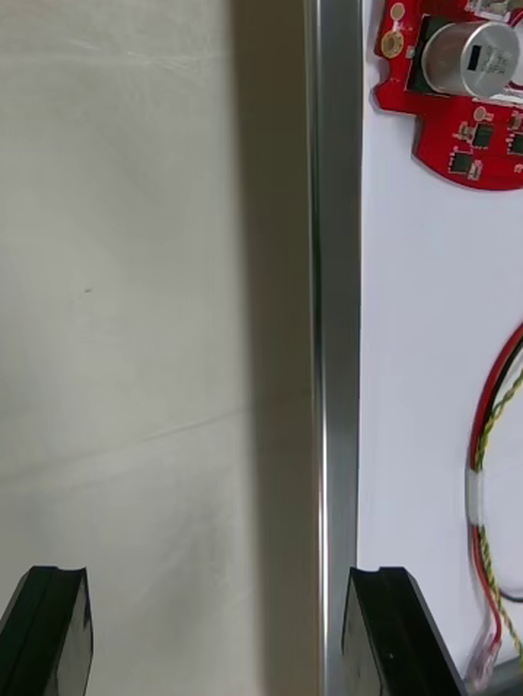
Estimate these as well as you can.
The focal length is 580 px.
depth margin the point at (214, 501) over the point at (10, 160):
5.6 cm.
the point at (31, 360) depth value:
13.5 cm.
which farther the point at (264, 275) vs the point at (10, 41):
The point at (264, 275).
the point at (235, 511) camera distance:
17.7 cm.
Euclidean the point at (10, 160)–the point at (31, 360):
4.7 cm.
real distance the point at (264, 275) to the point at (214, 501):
6.9 cm.
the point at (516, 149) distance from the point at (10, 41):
13.5 cm.
